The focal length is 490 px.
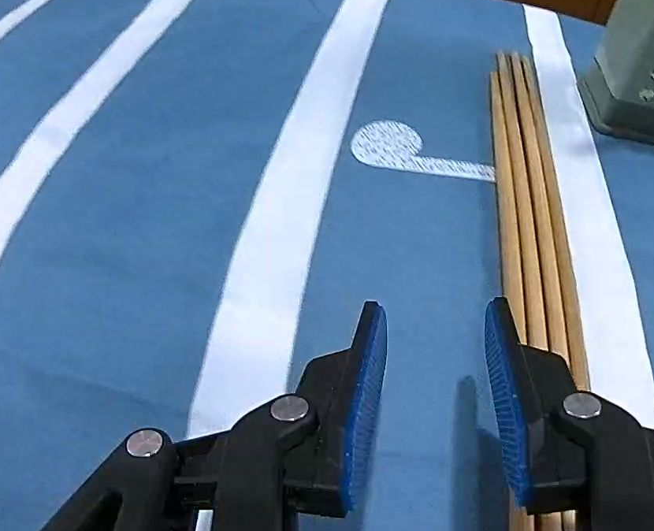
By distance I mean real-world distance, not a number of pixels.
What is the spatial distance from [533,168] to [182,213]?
153 mm

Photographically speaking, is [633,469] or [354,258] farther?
[354,258]

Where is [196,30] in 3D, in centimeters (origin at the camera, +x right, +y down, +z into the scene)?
(-8.6, -13.8, 26.6)

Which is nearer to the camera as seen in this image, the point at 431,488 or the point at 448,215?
the point at 431,488

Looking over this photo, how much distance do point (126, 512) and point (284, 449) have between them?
0.096ft

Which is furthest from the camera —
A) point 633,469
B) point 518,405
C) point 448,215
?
point 448,215

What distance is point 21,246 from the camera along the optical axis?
0.174 meters

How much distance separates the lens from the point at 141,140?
0.211m

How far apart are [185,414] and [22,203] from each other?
12.3cm

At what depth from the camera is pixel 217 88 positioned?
0.234m

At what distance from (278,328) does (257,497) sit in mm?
97

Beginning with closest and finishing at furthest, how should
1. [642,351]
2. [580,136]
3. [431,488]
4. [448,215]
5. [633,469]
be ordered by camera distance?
[633,469] < [431,488] < [642,351] < [448,215] < [580,136]

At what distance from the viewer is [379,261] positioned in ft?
0.587

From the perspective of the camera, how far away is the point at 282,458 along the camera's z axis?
2.99 inches

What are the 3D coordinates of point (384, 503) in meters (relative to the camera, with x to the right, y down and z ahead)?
(0.013, 0.070, 0.130)

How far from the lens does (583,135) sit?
227mm

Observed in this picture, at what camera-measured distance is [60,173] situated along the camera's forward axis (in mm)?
197

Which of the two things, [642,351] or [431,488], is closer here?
[431,488]

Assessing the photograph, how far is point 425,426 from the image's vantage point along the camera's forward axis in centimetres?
14.4

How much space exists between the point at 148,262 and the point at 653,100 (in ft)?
0.841

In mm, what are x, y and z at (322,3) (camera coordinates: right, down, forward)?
(-9, -171, 290)

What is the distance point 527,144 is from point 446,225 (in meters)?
0.067

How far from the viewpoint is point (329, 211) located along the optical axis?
0.629ft
